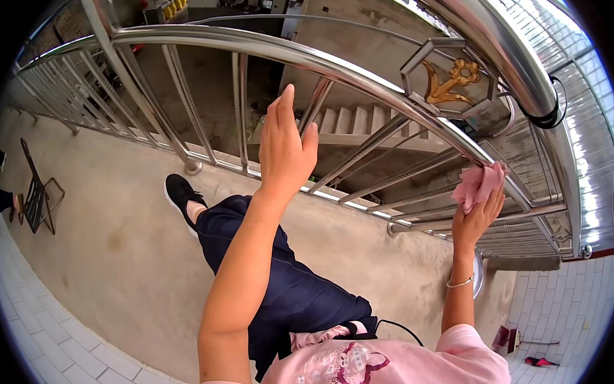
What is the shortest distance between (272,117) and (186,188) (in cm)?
48.8

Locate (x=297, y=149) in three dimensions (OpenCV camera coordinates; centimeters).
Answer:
(-1.2, -5.3, 26.2)

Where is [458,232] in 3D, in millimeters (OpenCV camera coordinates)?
(289, 75, 326)

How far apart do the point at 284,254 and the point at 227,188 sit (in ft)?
1.842

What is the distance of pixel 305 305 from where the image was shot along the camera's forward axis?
32.7cm

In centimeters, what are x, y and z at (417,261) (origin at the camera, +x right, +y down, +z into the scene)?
(63.1, 38.7, 104.6)

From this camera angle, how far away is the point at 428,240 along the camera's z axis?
108.2cm

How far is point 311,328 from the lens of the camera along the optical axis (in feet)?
1.195

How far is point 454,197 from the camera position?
34.0 centimetres

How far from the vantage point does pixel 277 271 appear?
0.306 m

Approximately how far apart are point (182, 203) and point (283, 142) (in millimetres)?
470

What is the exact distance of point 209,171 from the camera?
0.888 m

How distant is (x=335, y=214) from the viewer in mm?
969

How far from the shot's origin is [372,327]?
1.391 feet

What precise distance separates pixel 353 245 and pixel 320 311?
645 mm

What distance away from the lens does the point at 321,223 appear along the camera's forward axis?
94.4cm
